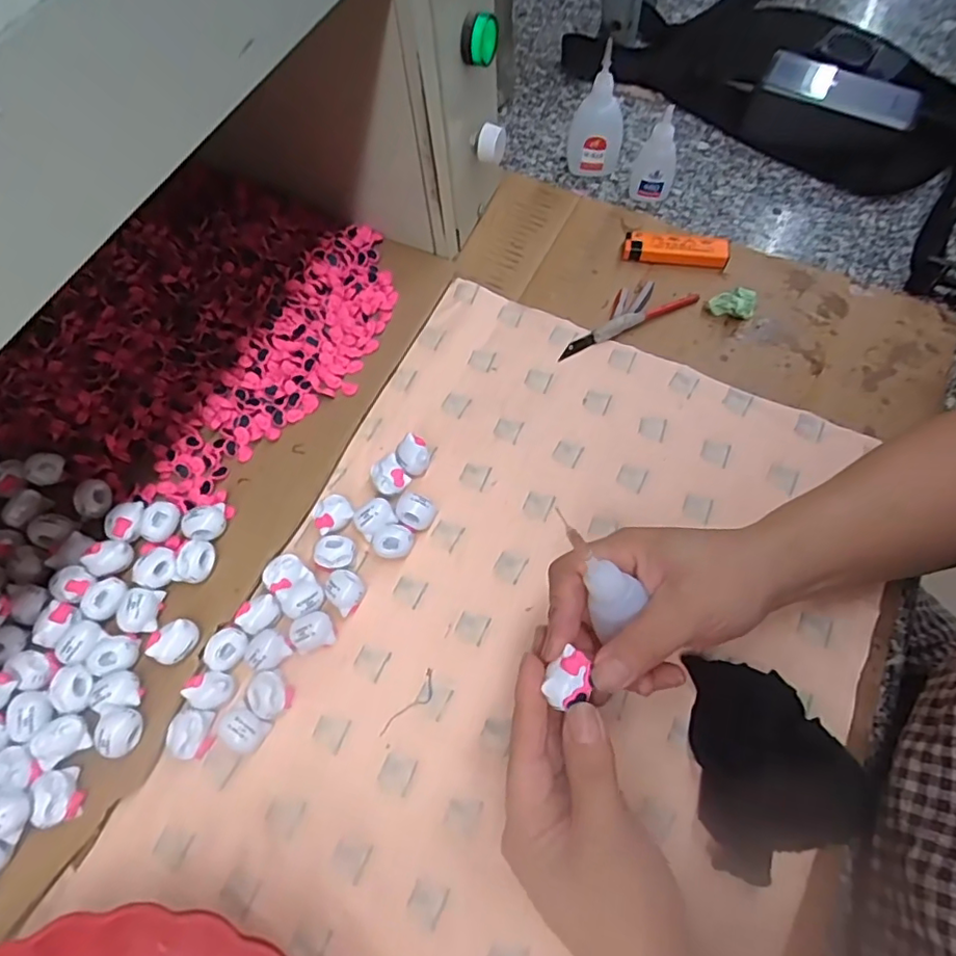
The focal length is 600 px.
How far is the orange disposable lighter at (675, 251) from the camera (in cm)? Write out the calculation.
Edges: (622, 244), (729, 255)
Physical span across the view ≈ 8.6 cm
Span in the image = √((729 − 622)² + (255 − 244)²) = 108 px
Distance = focal length × physical span / span in the image = 600 × 8.6 / 108 = 47.8 cm
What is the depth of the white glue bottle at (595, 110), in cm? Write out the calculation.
Edges: (608, 38), (591, 177)
Physical span across the view ≈ 11.6 cm
Span in the image = √((608 − 591)² + (177 − 38)²) = 140 px
Distance = focal length × physical span / span in the image = 600 × 11.6 / 140 = 49.7 cm
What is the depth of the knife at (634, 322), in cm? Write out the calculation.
Edges: (561, 353), (698, 294)
Physical span across the view ≈ 11.1 cm
Span in the image = √((698 − 561)² + (353 − 294)²) = 149 px
Distance = focal length × physical span / span in the image = 600 × 11.1 / 149 = 44.7 cm
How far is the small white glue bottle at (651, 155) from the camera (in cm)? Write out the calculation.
Edges: (668, 105), (646, 203)
Physical span across the view ≈ 8.2 cm
Span in the image = √((668 − 646)² + (203 − 105)²) = 100 px
Distance = focal length × physical span / span in the image = 600 × 8.2 / 100 = 49.2 cm
